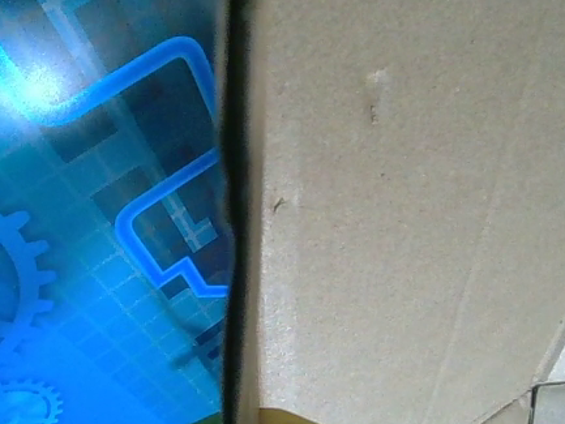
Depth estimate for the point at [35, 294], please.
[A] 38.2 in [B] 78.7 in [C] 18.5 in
[C] 18.5 in

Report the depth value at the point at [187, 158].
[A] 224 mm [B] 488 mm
[B] 488 mm

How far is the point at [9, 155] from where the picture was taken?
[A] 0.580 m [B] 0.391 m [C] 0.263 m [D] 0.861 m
[B] 0.391 m

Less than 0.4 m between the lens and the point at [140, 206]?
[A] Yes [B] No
[B] No

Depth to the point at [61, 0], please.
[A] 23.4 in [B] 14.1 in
[B] 14.1 in

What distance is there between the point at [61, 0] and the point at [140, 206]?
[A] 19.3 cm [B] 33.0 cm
[A] 19.3 cm

